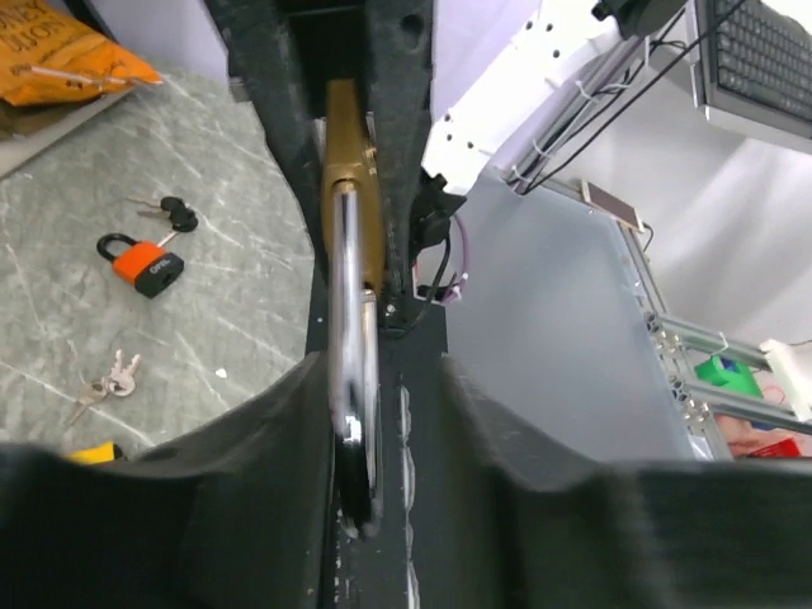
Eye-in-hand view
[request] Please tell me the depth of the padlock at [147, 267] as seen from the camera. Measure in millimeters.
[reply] 435
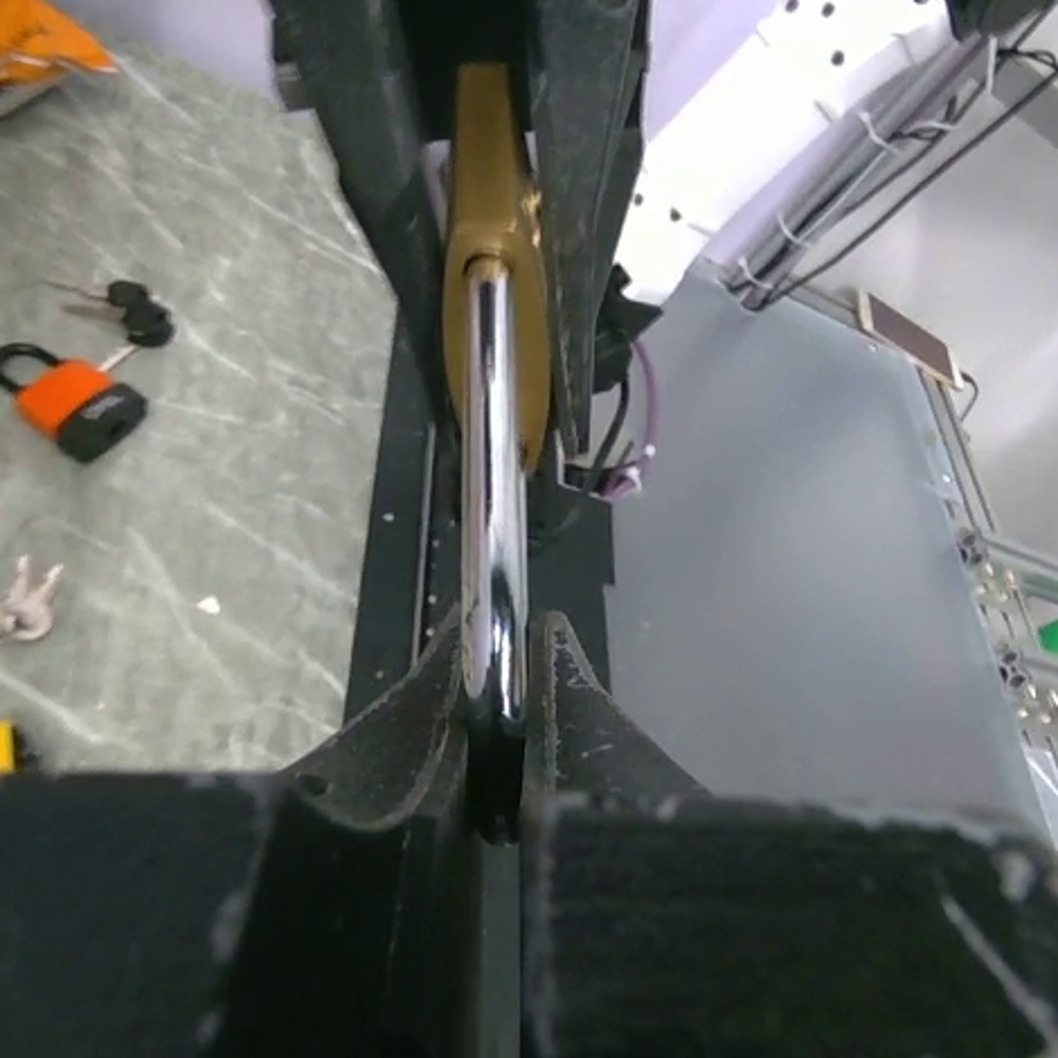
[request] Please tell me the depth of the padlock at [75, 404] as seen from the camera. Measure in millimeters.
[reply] 425
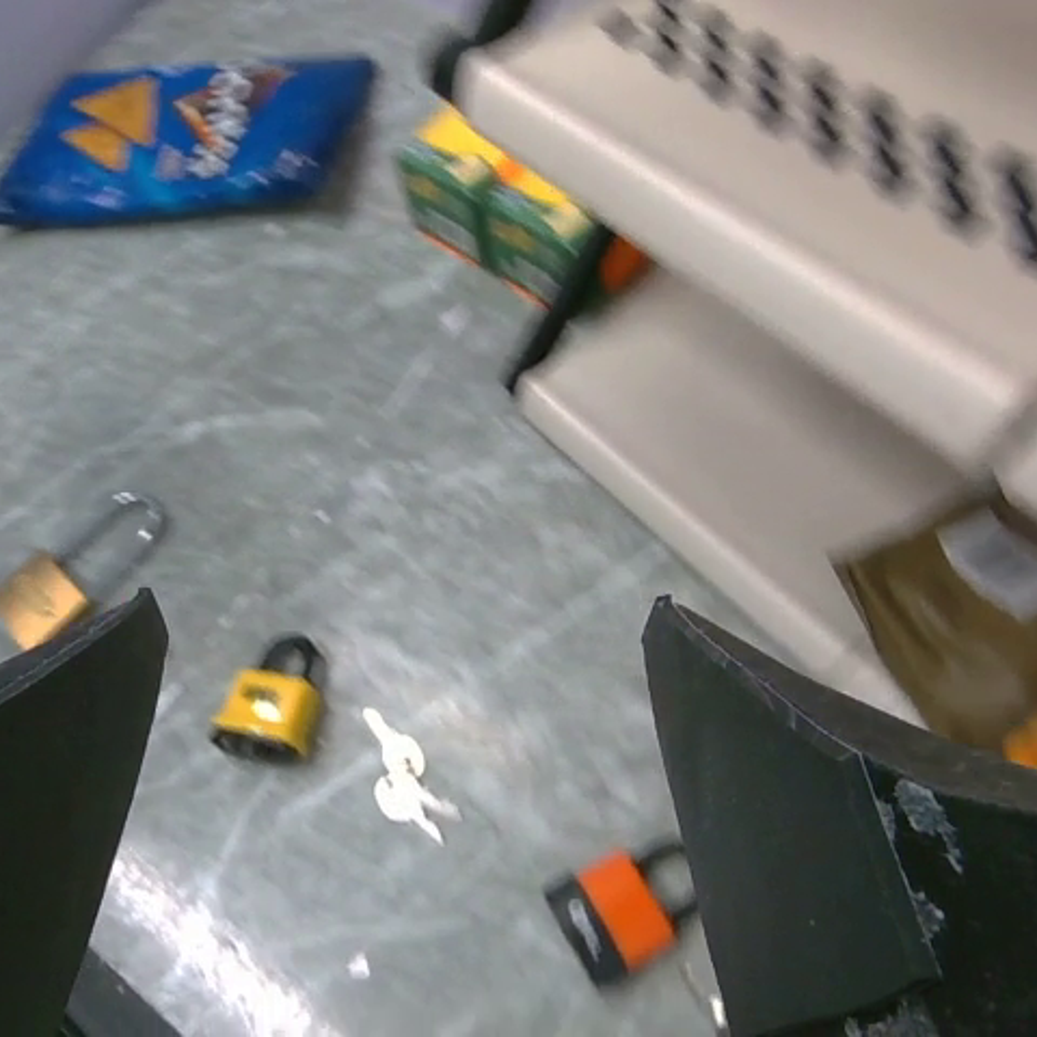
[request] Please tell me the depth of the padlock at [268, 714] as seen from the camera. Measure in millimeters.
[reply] 430
